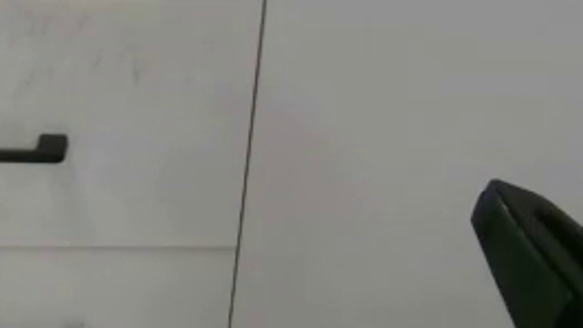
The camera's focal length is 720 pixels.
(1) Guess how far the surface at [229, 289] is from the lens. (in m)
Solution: 0.622 meters
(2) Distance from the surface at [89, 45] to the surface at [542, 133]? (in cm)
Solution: 34.2 centimeters
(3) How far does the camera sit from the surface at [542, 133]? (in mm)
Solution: 587 millimeters
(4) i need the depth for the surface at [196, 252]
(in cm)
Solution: 59.1 centimeters
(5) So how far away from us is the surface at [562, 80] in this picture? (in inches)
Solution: 22.2 inches
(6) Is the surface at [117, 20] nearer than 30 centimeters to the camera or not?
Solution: Nope
